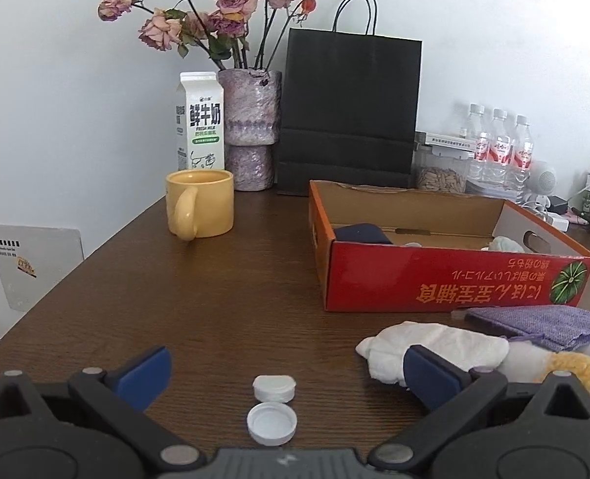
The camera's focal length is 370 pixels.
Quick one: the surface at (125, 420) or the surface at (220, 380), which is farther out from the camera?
the surface at (220, 380)
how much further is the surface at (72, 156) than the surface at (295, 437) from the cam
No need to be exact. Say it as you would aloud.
sixty-one centimetres
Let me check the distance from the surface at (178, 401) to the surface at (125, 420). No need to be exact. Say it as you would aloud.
seventeen centimetres
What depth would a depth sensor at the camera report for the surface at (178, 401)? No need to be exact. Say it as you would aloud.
twenty-two centimetres
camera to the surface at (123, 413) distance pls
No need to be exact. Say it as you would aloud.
seven centimetres
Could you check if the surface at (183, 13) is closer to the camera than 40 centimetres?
nope
